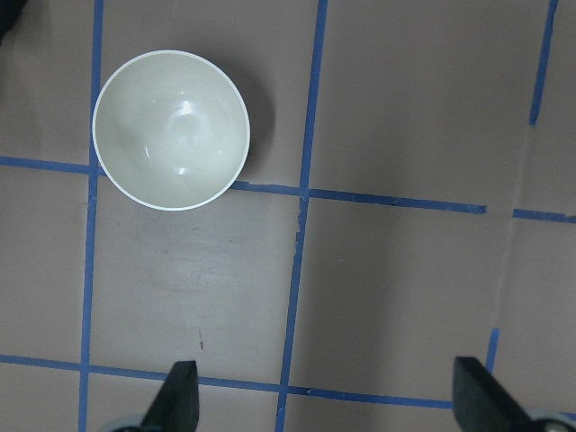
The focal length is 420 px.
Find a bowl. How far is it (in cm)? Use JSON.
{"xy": [171, 125], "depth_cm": 45.9}
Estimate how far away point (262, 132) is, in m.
0.463
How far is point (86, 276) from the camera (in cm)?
48.4
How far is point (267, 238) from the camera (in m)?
0.476
